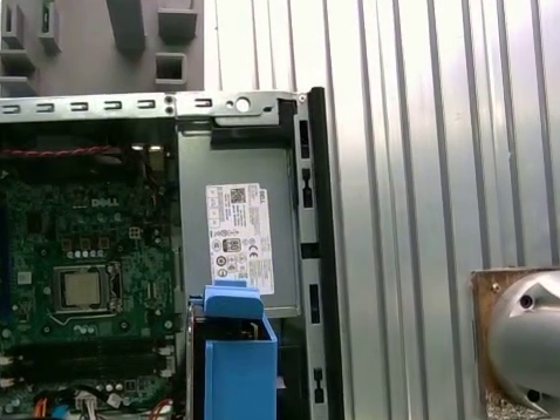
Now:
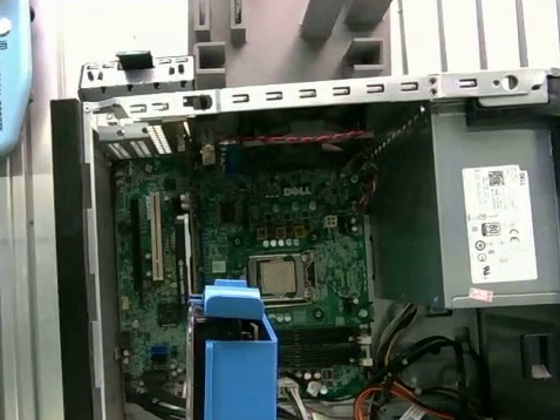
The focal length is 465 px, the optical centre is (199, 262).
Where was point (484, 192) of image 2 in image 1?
[226, 209]
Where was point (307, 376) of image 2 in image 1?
[109, 387]
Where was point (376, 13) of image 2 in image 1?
[185, 29]
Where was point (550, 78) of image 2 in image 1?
[280, 101]
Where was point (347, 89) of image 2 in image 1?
[85, 105]
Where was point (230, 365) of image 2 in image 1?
moved
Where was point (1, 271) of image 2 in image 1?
out of view
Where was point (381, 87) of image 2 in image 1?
[118, 104]
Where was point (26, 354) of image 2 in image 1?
out of view
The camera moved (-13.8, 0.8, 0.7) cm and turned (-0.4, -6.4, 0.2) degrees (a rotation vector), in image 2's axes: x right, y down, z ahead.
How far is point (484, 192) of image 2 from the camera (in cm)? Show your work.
Match in image 1: (226, 209)
Lens distortion: small
Corrected for the turn = (226, 209) rotated by (0.4, 6.4, -0.2) degrees = (279, 205)
Shift in x = 279 - 484 = -205 px
Pixels from centre = 279 - 199 = 80 px
Depth = (focal length * move right - pixels from centre * move ahead) / shift = (465 * (-13.8) - 80 * 0.7) / (-205) = (-6417 - 56) / (-205) = -6473 / (-205) = 31.6 cm
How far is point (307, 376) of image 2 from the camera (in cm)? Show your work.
Match in image 1: (109, 387)
Lens distortion: small
Corrected for the turn = (109, 387) rotated by (0.4, 6.4, -0.2) degrees = (162, 382)
Shift in x = 162 - 307 = -145 px
Pixels from centre = 162 - 199 = -37 px
Depth = (focal length * move right - pixels from centre * move ahead) / shift = (465 * (-13.8) - (-37) * 0.7) / (-145) = (-6417 - (-25.9)) / (-145) = -6391.1 / (-145) = 44.1 cm
